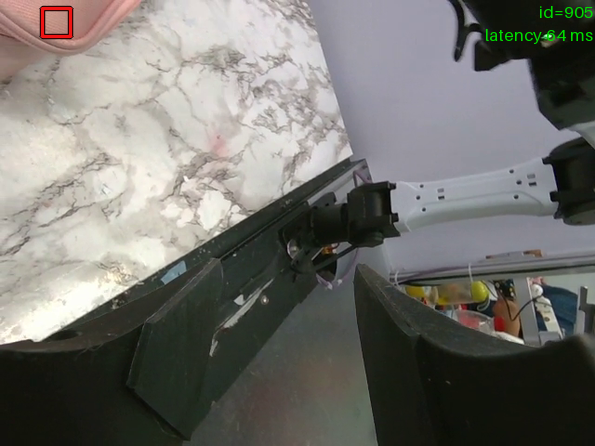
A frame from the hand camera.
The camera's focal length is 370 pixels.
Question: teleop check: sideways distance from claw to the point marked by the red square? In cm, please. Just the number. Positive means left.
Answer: +12.8

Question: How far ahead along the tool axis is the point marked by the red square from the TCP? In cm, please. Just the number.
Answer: 13.3

